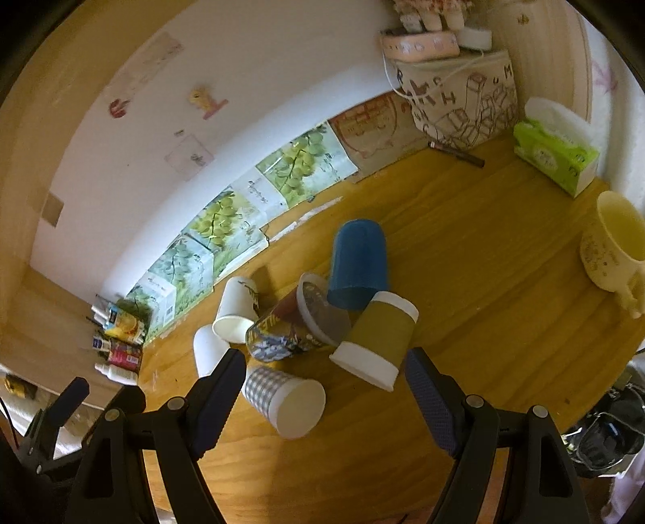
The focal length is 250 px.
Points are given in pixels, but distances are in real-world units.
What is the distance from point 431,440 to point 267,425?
0.206 m

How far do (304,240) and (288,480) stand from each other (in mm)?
360

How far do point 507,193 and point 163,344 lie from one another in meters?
0.746

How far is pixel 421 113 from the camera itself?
346 millimetres

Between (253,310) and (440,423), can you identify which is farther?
(253,310)

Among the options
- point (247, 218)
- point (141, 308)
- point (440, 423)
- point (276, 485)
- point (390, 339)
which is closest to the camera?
point (440, 423)

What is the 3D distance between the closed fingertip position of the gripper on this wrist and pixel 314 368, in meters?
0.182

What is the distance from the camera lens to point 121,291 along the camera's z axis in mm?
509

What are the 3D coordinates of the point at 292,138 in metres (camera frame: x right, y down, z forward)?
(-0.061, -0.263, 0.392)

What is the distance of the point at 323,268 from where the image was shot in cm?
36.4

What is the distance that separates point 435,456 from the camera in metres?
0.188

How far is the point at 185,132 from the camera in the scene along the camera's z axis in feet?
1.028

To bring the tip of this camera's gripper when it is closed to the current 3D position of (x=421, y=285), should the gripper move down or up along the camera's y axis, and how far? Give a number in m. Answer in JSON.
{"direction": "up", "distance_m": 0.035}

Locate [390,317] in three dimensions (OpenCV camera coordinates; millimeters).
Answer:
(60, 31, 226)

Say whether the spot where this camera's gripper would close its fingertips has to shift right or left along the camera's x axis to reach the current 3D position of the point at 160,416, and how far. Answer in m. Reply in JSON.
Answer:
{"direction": "left", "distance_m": 0.057}

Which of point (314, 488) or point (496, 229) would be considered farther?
point (496, 229)

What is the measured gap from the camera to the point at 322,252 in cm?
37.8

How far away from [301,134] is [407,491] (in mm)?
540

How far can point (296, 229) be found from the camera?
0.434 meters

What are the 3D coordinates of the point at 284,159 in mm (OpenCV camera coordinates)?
(-78, -234, 419)

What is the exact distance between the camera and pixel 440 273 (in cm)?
27.6

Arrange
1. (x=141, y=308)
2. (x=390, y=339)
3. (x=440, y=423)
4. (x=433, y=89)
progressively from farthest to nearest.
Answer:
(x=141, y=308), (x=433, y=89), (x=390, y=339), (x=440, y=423)

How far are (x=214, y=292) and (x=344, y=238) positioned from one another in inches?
12.28

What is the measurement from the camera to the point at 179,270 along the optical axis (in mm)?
536

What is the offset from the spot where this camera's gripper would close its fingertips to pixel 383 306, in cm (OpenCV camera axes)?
(5.4, -1.6, 10.5)

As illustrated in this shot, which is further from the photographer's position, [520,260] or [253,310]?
[253,310]

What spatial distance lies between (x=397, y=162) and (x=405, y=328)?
1.033 feet
